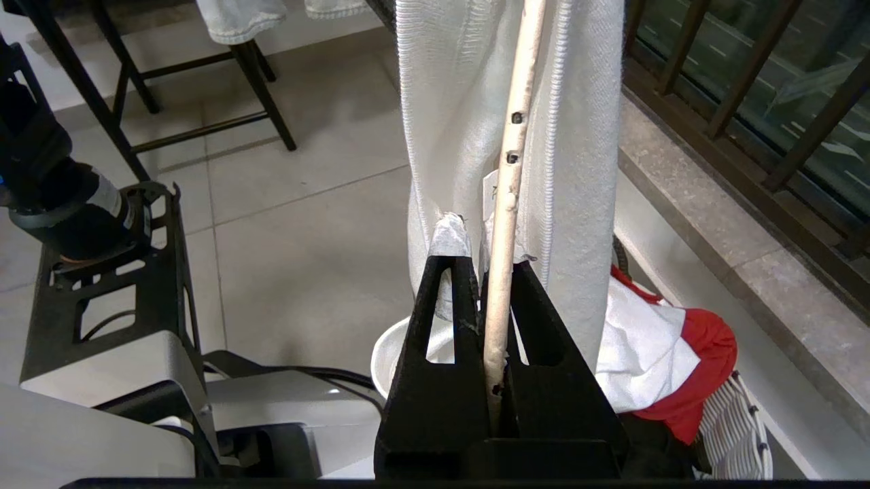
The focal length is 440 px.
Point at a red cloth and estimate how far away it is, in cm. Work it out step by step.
Pixel: (677, 409)
Edges: (666, 424), (720, 318)
Size in pixels = sqrt((720 - 666)**2 + (424 - 318)**2) = 119 px
True size ~ 13.5 cm
Distance = focal length * true size / size in pixels = 440 * 13.5 / 119 = 49.9 cm
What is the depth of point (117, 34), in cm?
124.5
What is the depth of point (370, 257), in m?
1.06
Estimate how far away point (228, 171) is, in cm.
129.0
